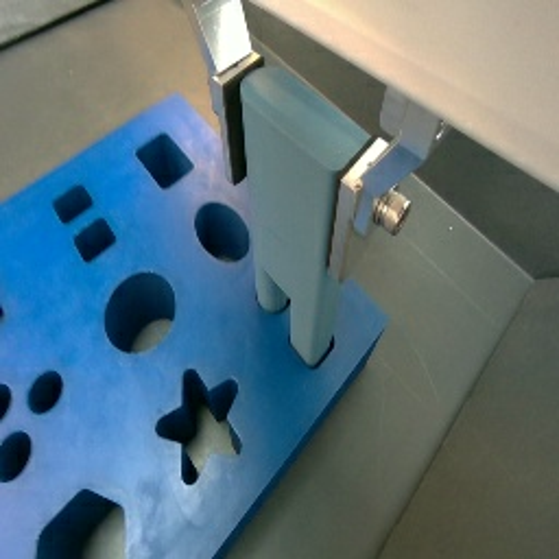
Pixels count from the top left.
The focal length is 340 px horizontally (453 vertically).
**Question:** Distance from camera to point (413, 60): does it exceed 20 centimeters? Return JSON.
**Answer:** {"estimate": false}

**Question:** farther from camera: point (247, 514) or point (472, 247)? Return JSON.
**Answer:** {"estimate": "point (472, 247)"}

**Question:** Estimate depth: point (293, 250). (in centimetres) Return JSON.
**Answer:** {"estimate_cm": 14.3}

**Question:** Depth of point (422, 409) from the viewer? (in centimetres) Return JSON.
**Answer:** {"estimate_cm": 24.4}

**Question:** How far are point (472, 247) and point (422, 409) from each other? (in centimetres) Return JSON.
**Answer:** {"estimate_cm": 13.3}

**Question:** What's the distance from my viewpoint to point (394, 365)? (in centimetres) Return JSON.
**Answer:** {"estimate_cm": 25.7}

